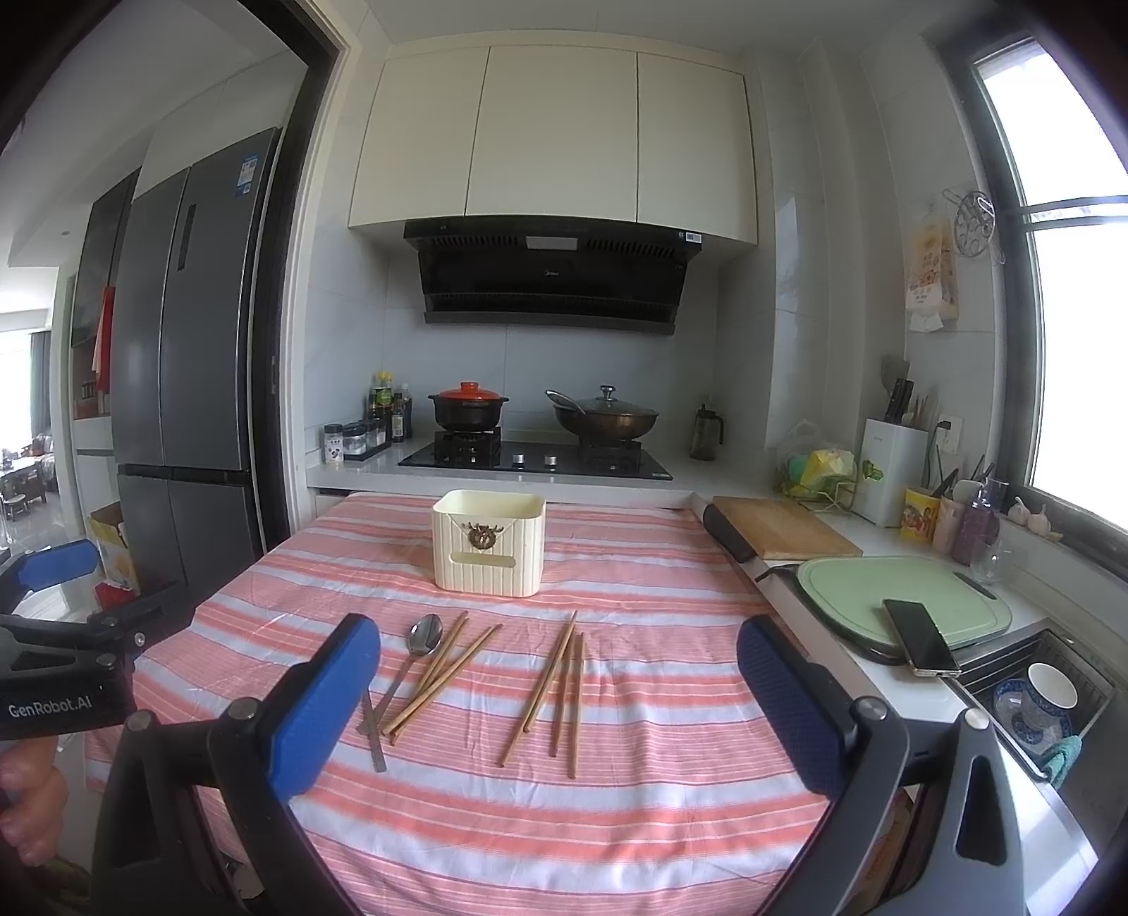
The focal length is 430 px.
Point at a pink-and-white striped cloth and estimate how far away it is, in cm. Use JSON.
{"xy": [687, 809], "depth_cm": 27.8}
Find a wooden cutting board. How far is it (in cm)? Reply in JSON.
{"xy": [777, 529], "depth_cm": 73.9}
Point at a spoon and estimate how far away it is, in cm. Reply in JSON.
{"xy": [424, 634], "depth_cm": 49.8}
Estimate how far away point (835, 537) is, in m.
0.704
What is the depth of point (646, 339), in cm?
152.3
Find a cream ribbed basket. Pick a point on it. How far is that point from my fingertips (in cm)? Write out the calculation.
Where the fingertips would meet: at (560, 606), depth ≈ 12.9 cm
Cream ribbed basket: at (487, 535), depth ≈ 60.8 cm
Ahead = object depth - fingertip depth = 60.8 - 12.9 = 47.9 cm
Right of the fingertips ≈ -9.9 cm
Down from the fingertips ≈ 3.2 cm
Distance = √(ahead² + right² + down²) = √(47.9² + (-9.9)² + 3.2²) = 49.0 cm
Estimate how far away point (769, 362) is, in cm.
107.9
